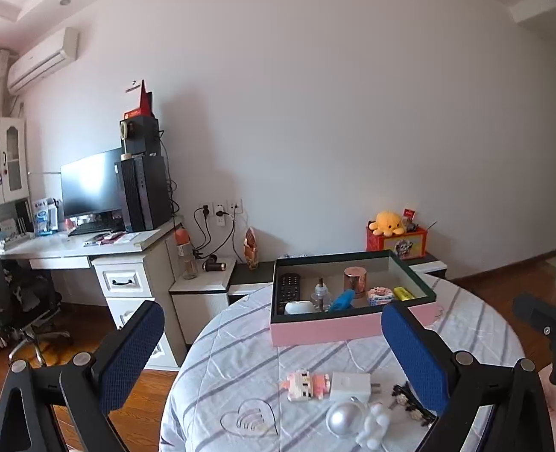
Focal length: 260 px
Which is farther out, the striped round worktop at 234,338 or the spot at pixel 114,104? the spot at pixel 114,104
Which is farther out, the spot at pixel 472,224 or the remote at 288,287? the spot at pixel 472,224
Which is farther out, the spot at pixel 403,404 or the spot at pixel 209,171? the spot at pixel 209,171
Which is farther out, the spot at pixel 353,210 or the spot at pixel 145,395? the spot at pixel 353,210
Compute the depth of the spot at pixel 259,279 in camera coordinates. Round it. ~1.4 meters
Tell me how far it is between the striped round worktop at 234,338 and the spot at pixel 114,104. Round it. ~1.7 meters
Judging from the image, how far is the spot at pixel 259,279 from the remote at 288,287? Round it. ~0.8 meters
